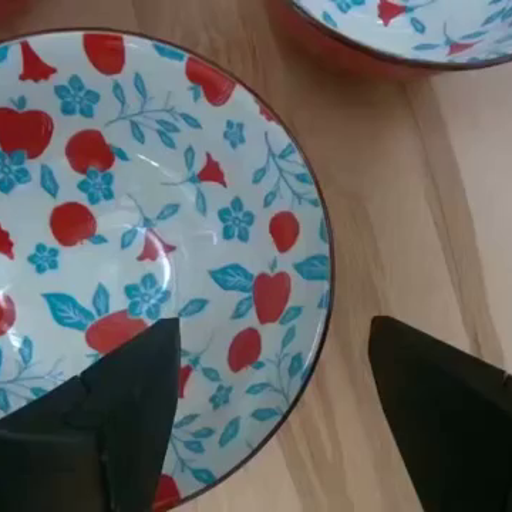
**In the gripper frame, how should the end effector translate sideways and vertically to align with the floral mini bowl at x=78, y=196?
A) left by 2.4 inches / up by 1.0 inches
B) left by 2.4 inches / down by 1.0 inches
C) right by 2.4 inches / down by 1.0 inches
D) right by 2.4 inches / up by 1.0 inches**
A

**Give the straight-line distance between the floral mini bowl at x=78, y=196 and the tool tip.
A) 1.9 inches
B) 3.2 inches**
B

